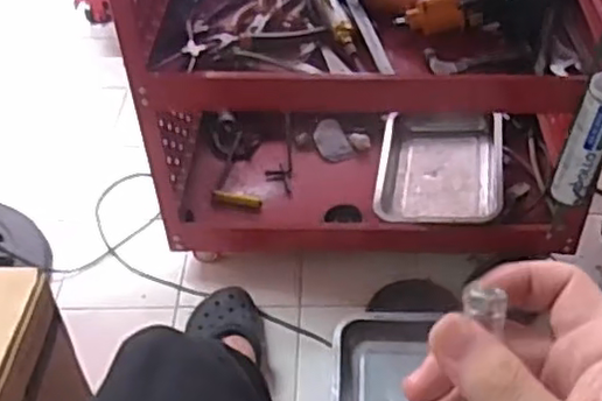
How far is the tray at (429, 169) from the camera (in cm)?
133.8
